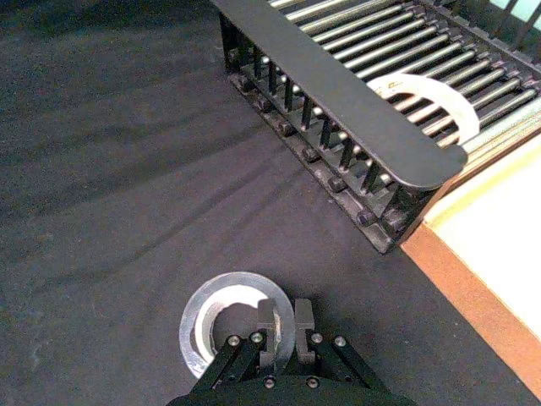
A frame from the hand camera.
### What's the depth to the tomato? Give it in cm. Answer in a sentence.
I can't tell, because I don't see any tomato.

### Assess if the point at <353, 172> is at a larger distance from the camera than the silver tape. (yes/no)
Yes.

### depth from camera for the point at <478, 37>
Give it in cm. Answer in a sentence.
The point at <478, 37> appears at a camera distance of 31.3 centimeters.

